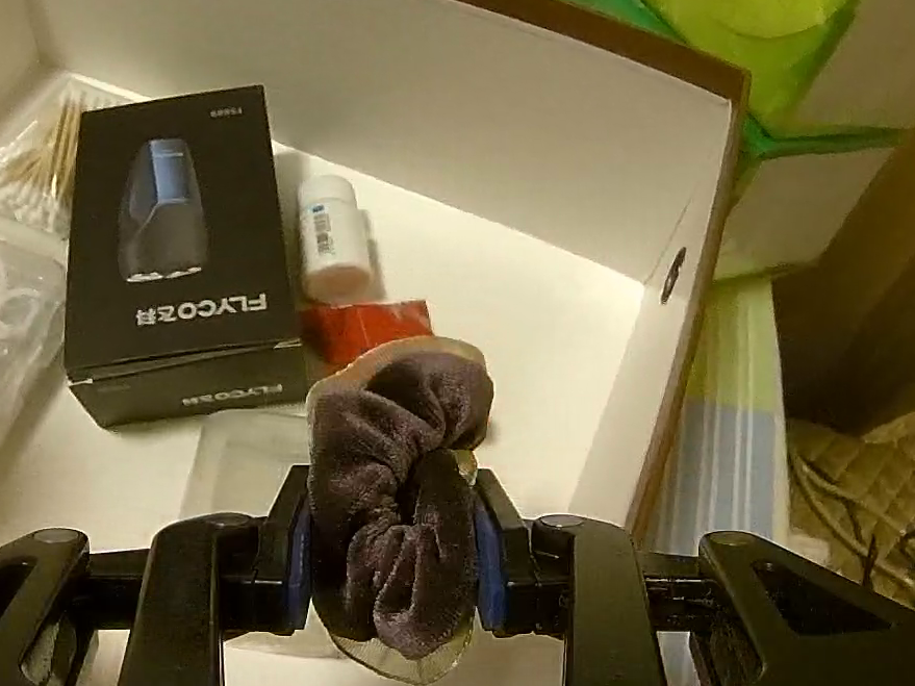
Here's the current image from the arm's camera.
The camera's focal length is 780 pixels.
Which item is narrower across in real life, the dark velvet scrunchie or the black carton @ (181, 320)? dark velvet scrunchie
Across the image, toward the dark velvet scrunchie, which way does the black carton @ (181, 320) need to go? Left or right? right
On screen, must the dark velvet scrunchie move down or up to reach the black carton @ (181, 320)? up
The dark velvet scrunchie is the target. Does the black carton @ (181, 320) need to go farther from the camera or closer to it to reach it? Answer with one word. closer
